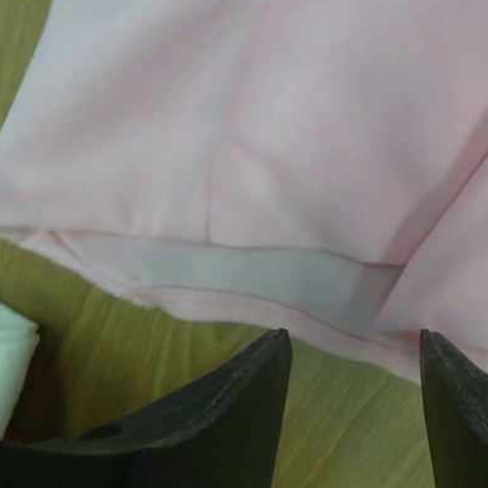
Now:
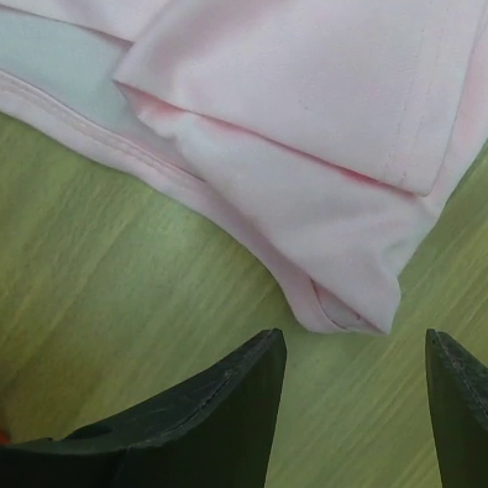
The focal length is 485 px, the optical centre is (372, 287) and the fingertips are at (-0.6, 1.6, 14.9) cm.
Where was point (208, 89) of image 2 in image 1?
[452, 315]
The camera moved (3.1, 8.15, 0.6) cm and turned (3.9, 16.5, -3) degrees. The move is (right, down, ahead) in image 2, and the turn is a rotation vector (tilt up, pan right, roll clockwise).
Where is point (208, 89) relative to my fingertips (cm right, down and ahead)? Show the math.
Match in image 1: (452, 315)
Lens distortion: small
Corrected for the turn = (452, 315) rotated by (-3.9, -16.5, 3) degrees = (309, 349)
Shift in y = 349 - 89 = 260 px
Pixels from centre = 349 - 287 = 62 px
Depth = (focal length * move down - pixels from centre * move ahead) / shift = (485 * 8.15 - 62 * 0.6) / 260 = (3952.75 - 37.2) / 260 = 3915.55 / 260 = 15.1 cm
Right of the camera = (x - centre x) * depth / focal length = (208 - 372) * 15.1 / 485 = -5.1 cm
Down from the camera = (y - centre y) * depth / focal length = (89 - 287) * 15.1 / 485 = -6.2 cm
Offset = (right, down, depth) - fingertips = (-5.1, -6.2, 15.1) - (-0.6, 1.6, 14.9) = (-4.5, -7.8, 0.2) cm
Between the fingers? no
